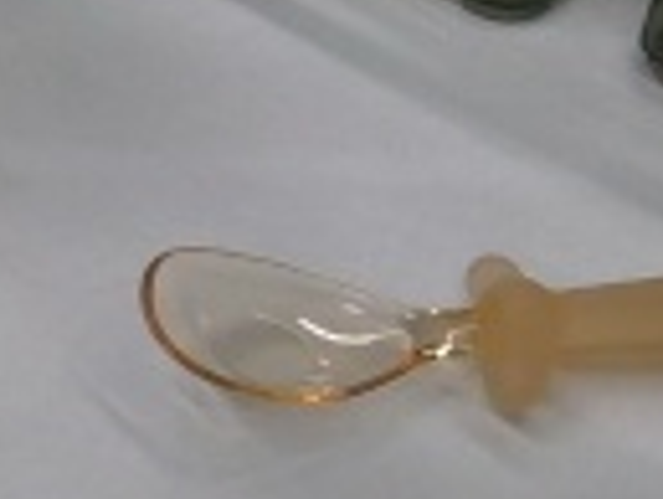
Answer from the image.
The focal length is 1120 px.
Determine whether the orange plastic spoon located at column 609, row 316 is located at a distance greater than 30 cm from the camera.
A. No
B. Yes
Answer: A
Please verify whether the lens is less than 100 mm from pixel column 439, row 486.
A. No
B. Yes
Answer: A
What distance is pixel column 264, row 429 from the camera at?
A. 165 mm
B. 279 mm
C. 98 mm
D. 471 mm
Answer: A
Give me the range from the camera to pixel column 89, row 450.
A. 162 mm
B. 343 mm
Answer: A
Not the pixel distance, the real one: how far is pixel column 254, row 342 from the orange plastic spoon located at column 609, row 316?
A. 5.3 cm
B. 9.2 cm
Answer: A
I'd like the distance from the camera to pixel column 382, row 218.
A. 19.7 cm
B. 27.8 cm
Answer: A
